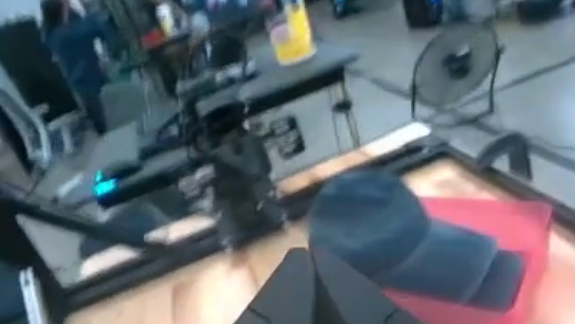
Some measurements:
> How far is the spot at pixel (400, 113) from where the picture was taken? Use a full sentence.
Seen from the camera, the spot at pixel (400, 113) lies at a depth of 128.3 in.
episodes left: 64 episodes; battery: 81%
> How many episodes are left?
64 episodes
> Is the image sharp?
No, the whole scene is blurry, as if the camera was moving.
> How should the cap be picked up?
Pinch the brim gently, without crushing the crown.
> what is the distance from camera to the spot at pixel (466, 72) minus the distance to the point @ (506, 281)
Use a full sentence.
Along the depth axis, the spot at pixel (466, 72) lies beyond the point @ (506, 281) by 97.7 in.
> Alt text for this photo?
A blurry gripper view of a wooden work surface with a cap on it, and a cluttered room with a fan beyond.
